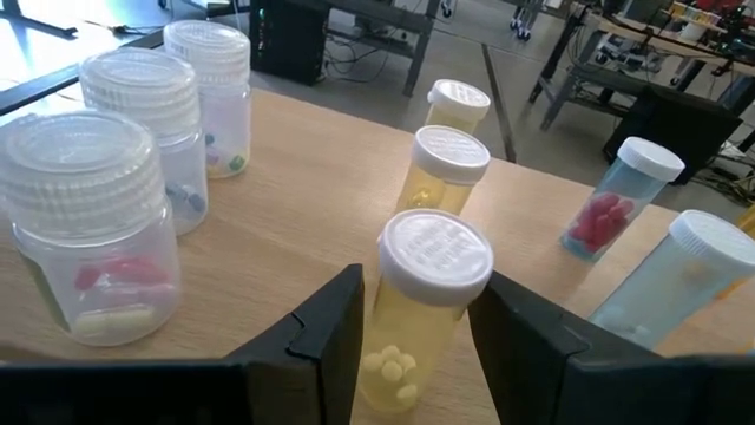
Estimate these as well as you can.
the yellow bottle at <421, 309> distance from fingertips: 3 cm.
